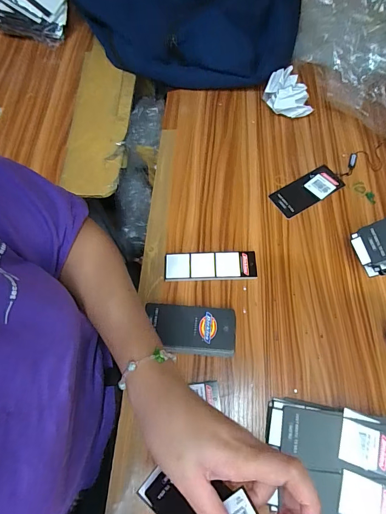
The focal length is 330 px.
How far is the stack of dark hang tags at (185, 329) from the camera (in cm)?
39.2
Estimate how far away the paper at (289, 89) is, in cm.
53.7
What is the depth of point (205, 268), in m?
0.43
